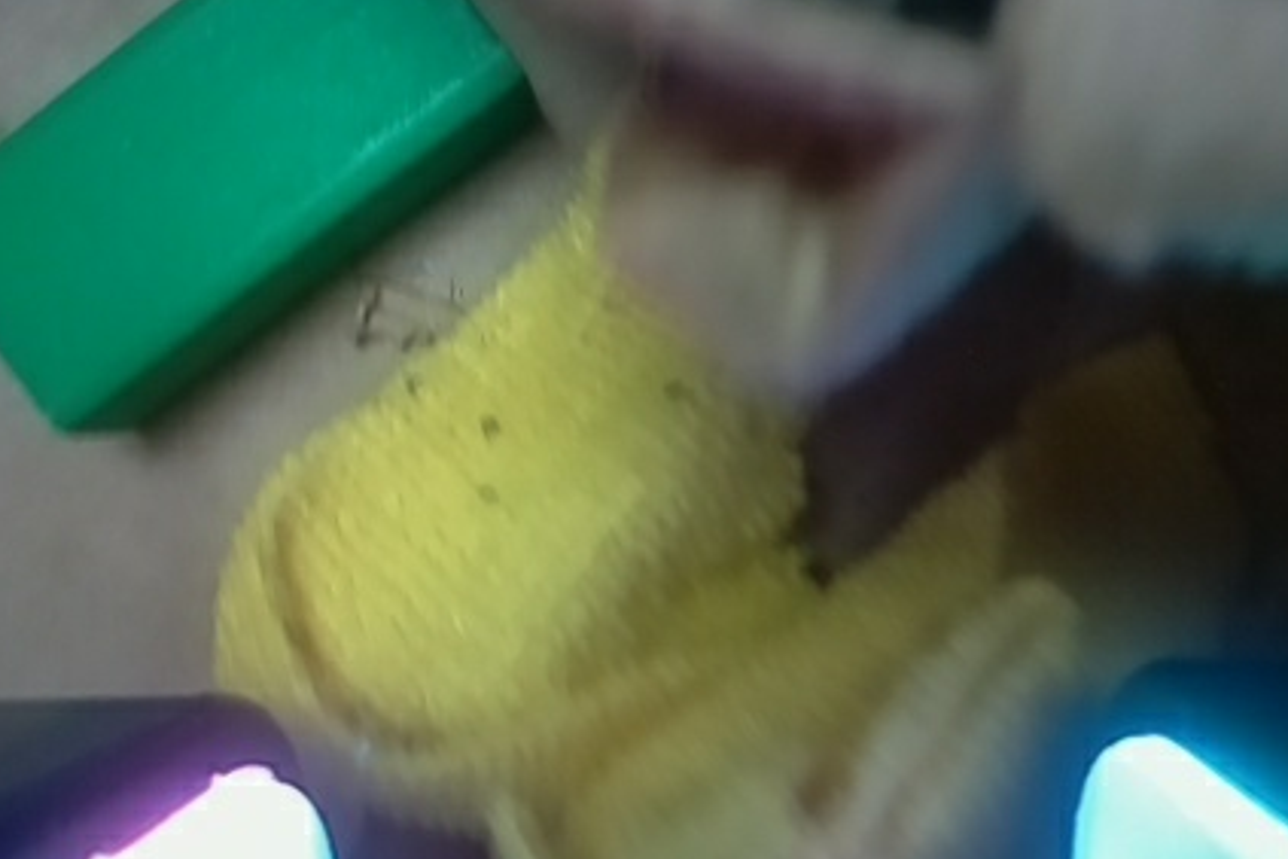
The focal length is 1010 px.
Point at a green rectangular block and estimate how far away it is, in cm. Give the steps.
Position in the image: (324, 83)
Edges: (131, 42), (316, 284)
Apparent size = sqrt((316 - 131)**2 + (284 - 42)**2) = 305 px
Actual size ~ 3.0 cm
Distance = focal length * actual size / apparent size = 1010 * 3.0 / 305 = 9.9 cm
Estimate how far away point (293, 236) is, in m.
0.101
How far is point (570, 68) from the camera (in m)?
0.115
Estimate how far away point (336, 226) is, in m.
0.102
